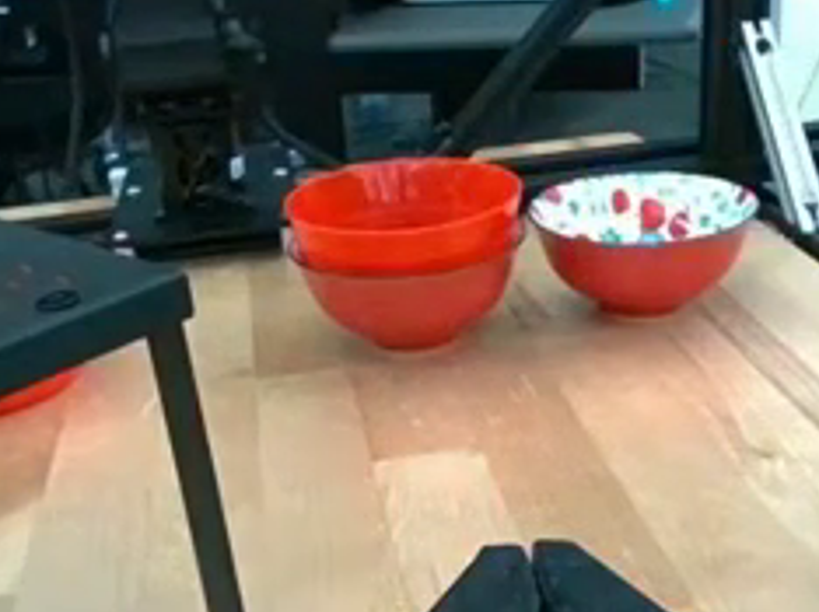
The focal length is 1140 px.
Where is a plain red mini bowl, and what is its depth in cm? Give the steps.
Position in the image: (407, 312)
Endpoints: (319, 300), (508, 285)
Size in the image = √((508 − 319)² + (300 − 285)²) = 190 px
Physical size ≈ 9.3 cm
Depth = focal length × physical size ÷ size in the image = 1140 × 9.3 ÷ 190 = 55.8 cm
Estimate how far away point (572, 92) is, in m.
1.059
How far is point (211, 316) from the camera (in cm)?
64.7
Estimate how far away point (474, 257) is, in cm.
53.4
